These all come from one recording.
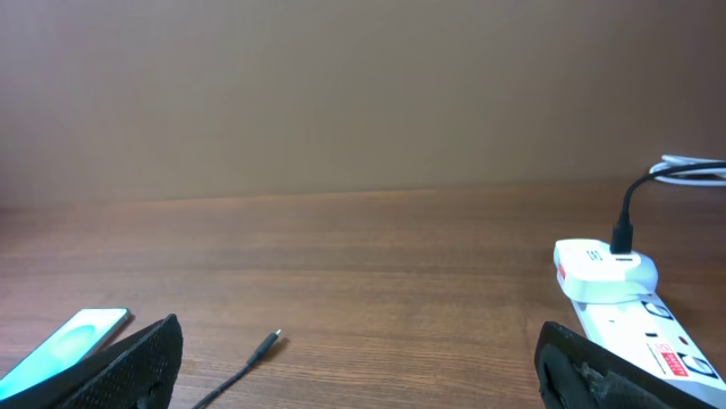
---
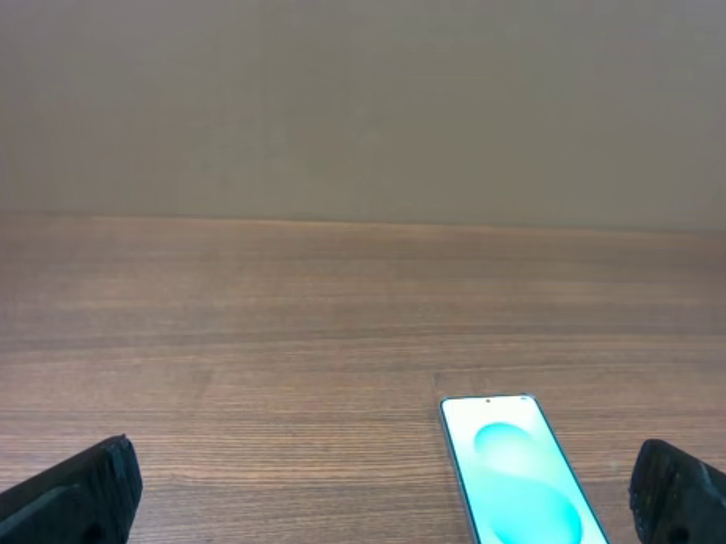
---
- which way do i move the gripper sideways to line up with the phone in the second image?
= right
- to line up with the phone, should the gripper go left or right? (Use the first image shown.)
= left
